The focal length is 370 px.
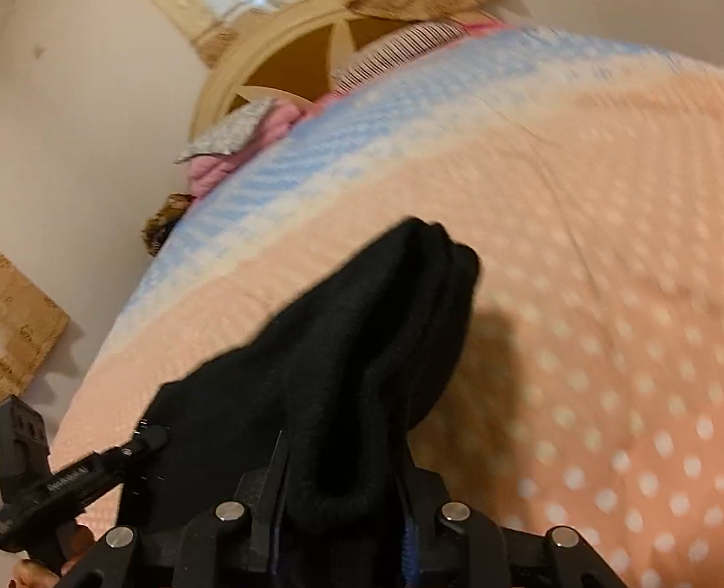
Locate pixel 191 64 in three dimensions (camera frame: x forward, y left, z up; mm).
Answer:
(1545, 859, 1259)

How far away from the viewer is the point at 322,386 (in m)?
0.10

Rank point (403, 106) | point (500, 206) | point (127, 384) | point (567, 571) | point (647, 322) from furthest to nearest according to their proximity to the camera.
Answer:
point (403, 106)
point (127, 384)
point (500, 206)
point (647, 322)
point (567, 571)

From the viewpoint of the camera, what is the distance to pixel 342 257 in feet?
1.16

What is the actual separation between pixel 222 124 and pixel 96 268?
3.612 ft

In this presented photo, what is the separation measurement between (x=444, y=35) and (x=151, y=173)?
5.785 ft

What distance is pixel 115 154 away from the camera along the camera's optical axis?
71.80 inches

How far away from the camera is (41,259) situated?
54.95 inches

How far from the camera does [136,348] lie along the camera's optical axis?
61.9 centimetres

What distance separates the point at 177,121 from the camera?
1741mm

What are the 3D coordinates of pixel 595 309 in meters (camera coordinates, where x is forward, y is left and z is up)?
(0.161, -0.118, -0.004)

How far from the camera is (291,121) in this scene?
1409 millimetres

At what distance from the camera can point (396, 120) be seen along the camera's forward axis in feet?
2.15

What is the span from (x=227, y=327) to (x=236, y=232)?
358 mm

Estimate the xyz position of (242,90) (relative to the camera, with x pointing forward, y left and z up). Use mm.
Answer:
(1642, 588, 1075)

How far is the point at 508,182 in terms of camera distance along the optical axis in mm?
274

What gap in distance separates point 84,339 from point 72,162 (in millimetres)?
1223

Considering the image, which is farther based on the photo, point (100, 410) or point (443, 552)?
point (100, 410)

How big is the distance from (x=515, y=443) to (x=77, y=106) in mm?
2665

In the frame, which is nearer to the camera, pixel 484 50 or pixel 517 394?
pixel 517 394

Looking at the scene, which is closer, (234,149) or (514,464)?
(514,464)

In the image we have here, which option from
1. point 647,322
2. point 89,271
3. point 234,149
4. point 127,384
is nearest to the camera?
point 647,322

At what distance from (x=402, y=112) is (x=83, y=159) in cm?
226.6
